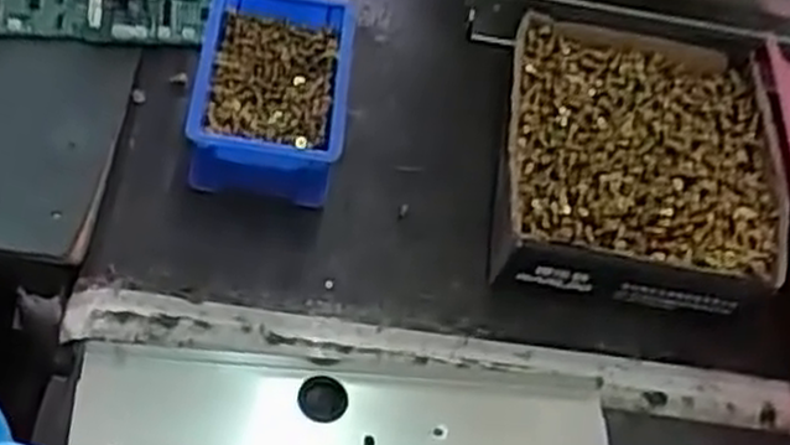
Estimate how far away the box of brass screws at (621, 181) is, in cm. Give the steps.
Opposite edges: (499, 169), (785, 171)
True span: about 19.0 cm
Span in pixels = sqrt((785 - 499)^2 + (171 - 169)^2) = 286 px
Focal length: about 980 px
Distance = focal length * true span / span in pixels = 980 * 19.0 / 286 = 65.1 cm
